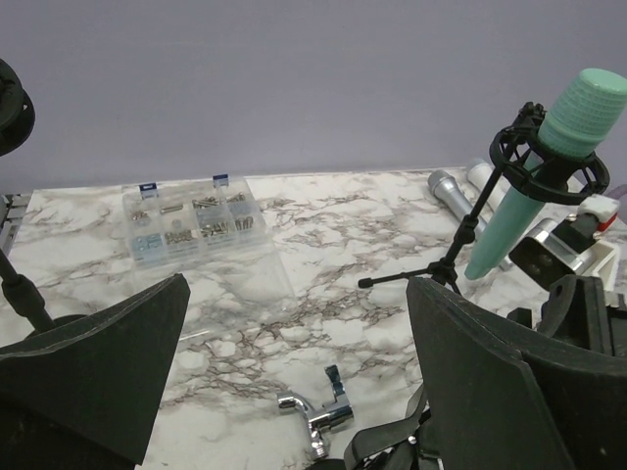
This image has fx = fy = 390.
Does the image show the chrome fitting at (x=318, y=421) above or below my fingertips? below
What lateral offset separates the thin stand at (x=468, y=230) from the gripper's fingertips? 19.7 cm to the right
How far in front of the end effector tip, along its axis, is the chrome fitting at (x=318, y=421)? about 3.5 cm
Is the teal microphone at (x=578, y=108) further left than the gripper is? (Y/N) N
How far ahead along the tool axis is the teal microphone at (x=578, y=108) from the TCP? about 16.6 cm
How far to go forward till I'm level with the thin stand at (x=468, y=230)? about 23.3 cm
